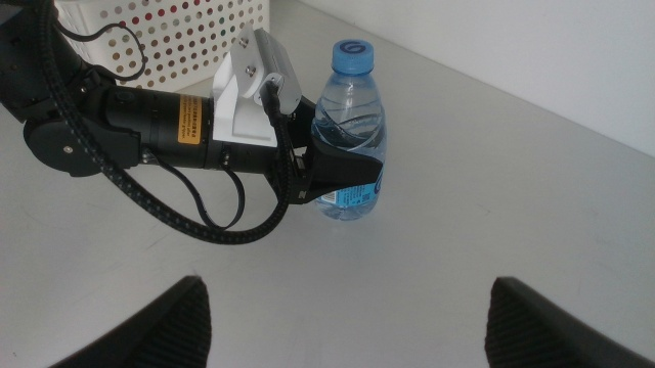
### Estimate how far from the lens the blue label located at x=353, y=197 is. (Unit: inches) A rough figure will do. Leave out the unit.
17

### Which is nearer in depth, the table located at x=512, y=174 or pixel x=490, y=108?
table located at x=512, y=174

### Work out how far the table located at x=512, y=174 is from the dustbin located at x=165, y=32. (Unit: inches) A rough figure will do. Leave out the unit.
17

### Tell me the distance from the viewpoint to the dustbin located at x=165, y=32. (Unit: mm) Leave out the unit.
540

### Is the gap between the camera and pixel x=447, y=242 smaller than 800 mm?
yes

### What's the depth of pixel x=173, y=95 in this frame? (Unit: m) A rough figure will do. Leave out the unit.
0.34

